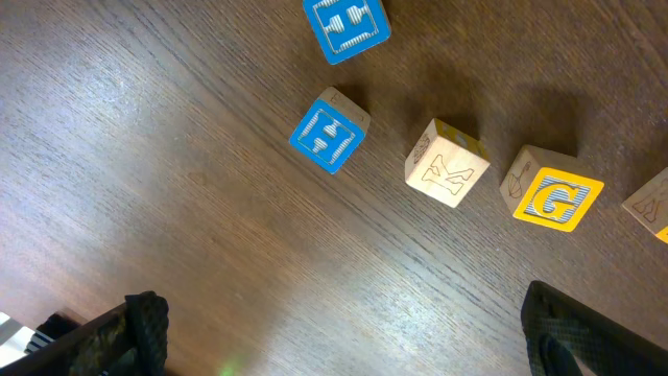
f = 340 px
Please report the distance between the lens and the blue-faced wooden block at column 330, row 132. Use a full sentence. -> The blue-faced wooden block at column 330, row 132 has a depth from the camera of 0.168 m.
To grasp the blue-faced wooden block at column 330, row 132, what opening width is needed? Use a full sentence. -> For the blue-faced wooden block at column 330, row 132, the width is 0.029 m.
